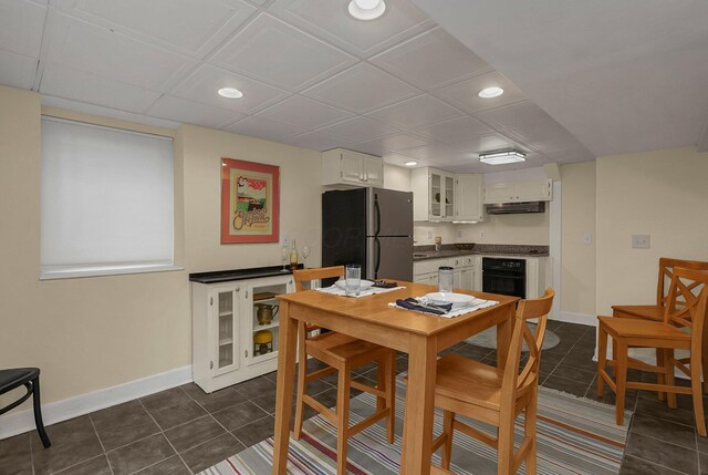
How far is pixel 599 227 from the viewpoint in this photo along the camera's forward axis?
3.54m

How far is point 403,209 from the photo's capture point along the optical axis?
419 centimetres

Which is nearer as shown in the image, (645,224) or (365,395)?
(365,395)

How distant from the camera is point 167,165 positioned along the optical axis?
126 inches

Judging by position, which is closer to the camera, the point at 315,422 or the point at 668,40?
the point at 668,40

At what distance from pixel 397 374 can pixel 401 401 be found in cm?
44

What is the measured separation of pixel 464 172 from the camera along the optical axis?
5652 mm

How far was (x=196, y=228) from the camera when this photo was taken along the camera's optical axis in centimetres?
313

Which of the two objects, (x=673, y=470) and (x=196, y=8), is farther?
(x=673, y=470)

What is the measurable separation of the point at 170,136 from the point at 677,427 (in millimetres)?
4478

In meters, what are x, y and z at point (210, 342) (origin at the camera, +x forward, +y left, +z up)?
(2.87, 1.18, -0.87)

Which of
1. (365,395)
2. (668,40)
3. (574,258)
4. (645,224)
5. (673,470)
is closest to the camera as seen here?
(668,40)

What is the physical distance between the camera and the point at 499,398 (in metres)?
1.39

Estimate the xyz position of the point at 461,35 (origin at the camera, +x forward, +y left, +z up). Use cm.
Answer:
(145, -45, 84)

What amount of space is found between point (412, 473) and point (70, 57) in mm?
2673

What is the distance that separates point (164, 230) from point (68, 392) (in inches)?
55.3

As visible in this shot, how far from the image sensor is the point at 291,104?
2.64 m

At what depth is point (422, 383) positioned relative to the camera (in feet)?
4.27

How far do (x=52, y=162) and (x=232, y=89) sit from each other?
157 centimetres

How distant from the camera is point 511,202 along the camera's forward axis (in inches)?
213

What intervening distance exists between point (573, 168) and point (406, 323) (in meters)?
4.82

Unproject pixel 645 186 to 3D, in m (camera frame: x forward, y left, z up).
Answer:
(3.30, -2.76, 0.48)

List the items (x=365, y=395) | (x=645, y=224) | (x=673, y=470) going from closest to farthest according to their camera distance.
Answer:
(x=673, y=470) < (x=365, y=395) < (x=645, y=224)
